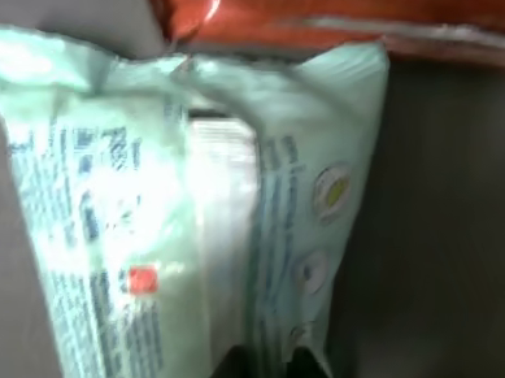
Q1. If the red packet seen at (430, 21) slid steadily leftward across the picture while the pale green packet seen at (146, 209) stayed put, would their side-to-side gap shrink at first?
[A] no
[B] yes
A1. B

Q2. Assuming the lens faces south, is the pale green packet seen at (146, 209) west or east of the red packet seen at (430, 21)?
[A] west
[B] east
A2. B

